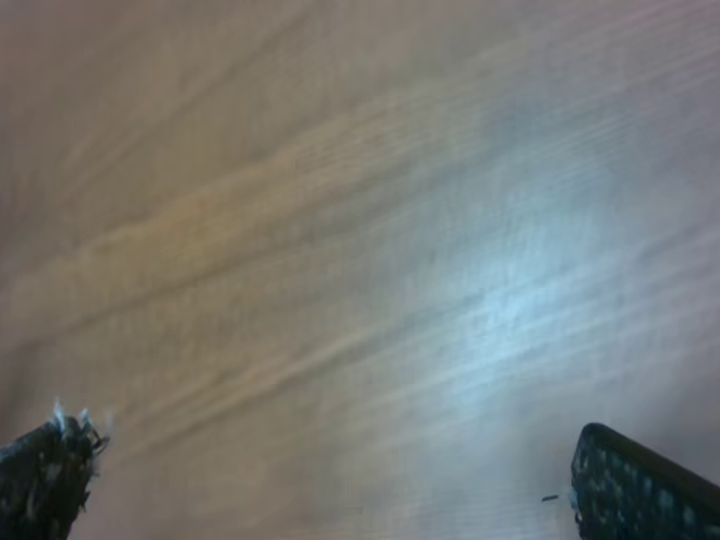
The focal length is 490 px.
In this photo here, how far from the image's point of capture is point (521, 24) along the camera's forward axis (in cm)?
33.2

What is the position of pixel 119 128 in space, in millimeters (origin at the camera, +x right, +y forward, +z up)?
(-247, 485, 145)

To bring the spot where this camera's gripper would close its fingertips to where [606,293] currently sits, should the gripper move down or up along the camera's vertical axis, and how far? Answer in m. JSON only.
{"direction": "up", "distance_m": 0.021}

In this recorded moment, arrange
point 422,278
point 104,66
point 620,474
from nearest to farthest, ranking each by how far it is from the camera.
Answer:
1. point 620,474
2. point 422,278
3. point 104,66

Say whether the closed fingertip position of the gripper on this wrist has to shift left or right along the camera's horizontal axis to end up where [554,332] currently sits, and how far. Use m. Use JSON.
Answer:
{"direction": "right", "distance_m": 0.120}

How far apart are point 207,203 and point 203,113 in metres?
0.089

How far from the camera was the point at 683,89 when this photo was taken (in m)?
0.288

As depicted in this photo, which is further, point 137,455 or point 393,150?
point 137,455

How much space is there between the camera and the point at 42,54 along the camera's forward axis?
56.5cm

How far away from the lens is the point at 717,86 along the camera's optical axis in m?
0.281

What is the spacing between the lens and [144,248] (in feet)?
1.451

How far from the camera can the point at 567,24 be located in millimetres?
320

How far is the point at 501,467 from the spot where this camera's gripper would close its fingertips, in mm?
234

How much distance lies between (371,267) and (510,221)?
3.90 inches

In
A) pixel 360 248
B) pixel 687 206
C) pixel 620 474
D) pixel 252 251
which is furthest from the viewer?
pixel 252 251

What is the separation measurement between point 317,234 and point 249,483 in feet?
0.637

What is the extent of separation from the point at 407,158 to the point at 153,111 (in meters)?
0.275

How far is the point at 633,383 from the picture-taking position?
0.901ft

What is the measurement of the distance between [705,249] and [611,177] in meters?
0.063

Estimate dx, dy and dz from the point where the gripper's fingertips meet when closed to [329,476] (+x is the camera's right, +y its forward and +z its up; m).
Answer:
(-0.017, 0.242, -0.109)

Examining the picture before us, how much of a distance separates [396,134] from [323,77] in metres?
0.088

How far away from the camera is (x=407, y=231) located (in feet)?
1.122

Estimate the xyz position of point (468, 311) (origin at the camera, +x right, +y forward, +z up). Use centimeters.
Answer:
(7.0, 31.7, -2.6)

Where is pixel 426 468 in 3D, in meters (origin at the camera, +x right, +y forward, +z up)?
(0.042, 0.312, -0.127)

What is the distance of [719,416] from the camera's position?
0.258 meters

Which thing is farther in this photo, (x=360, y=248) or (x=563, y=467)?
(x=360, y=248)

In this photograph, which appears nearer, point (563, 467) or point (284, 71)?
point (563, 467)
